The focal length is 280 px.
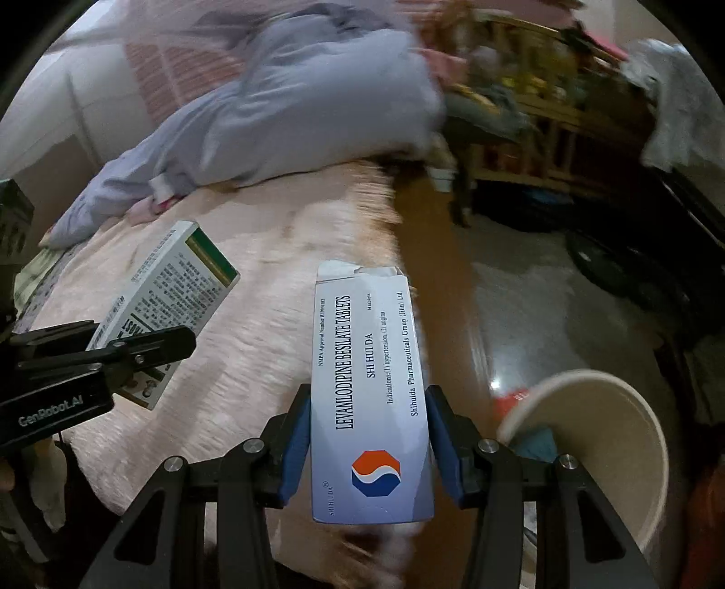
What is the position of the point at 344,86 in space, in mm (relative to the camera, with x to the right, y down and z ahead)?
(-24, -276, 243)

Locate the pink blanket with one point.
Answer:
(254, 290)

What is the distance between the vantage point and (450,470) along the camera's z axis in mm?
73

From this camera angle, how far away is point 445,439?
83 millimetres

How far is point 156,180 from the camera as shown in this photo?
0.42m

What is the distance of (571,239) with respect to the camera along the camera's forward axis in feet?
2.80

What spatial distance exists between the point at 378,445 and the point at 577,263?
108.4 centimetres

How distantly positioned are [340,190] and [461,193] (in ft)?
2.54

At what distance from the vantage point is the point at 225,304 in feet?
0.87

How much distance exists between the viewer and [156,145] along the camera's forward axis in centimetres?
40.0

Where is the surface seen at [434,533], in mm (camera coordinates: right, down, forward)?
(41, 123, 124)

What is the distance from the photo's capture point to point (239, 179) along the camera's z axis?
1.268 feet

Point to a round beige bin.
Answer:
(603,430)

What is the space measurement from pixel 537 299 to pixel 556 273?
0.562ft

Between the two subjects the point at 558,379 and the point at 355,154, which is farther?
the point at 355,154

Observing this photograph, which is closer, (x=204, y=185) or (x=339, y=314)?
(x=339, y=314)

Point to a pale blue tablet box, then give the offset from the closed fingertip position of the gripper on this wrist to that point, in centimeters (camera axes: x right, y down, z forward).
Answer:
(369,385), offset (0.1, -1.1, -1.9)

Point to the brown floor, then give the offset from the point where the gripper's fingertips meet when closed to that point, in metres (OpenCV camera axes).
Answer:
(453, 317), offset (0.070, -0.039, 0.087)

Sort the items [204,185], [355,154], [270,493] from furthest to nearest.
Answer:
1. [204,185]
2. [355,154]
3. [270,493]

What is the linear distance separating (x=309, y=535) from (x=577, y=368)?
2.552 feet

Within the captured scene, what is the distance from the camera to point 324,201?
0.32 m
